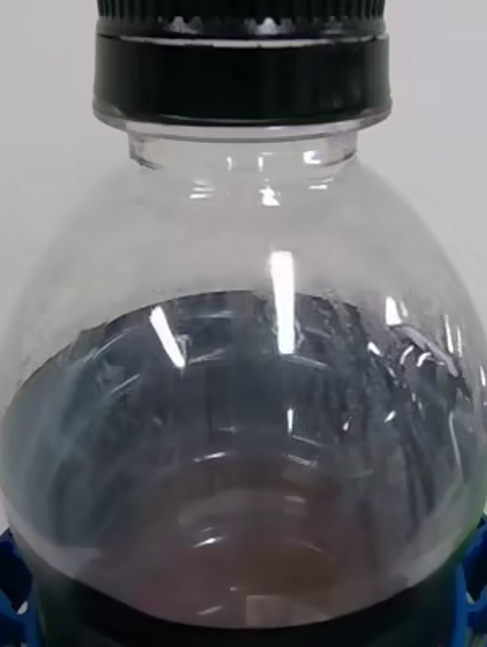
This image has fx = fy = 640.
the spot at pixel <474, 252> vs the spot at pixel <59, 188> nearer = spot at pixel <59, 188>
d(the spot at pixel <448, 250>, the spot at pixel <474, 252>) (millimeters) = 12
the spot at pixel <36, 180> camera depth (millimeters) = 209
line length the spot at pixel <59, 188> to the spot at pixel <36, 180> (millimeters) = 8
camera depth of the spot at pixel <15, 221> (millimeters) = 213
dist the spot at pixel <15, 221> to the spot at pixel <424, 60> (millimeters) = 153
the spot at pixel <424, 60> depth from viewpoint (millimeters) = 220
